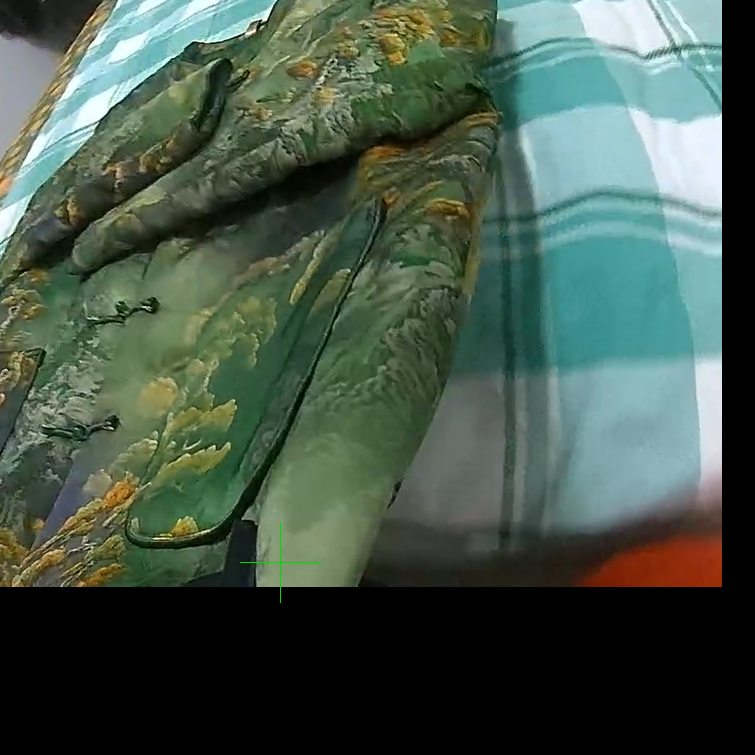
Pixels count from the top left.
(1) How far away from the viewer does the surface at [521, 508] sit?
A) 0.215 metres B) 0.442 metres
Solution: A
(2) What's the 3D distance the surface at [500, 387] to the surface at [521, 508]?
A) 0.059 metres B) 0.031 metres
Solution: A
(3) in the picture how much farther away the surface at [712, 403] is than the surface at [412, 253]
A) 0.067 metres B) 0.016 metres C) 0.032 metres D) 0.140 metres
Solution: C
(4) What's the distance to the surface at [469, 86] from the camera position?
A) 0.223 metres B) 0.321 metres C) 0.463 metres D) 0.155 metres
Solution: A
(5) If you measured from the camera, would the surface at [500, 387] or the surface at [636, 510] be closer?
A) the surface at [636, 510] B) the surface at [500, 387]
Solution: A
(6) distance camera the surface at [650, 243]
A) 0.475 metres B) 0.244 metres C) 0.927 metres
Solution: B
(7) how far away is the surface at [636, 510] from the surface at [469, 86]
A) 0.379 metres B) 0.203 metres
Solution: B
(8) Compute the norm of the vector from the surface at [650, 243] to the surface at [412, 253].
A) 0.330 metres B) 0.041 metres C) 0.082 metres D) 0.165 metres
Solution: D
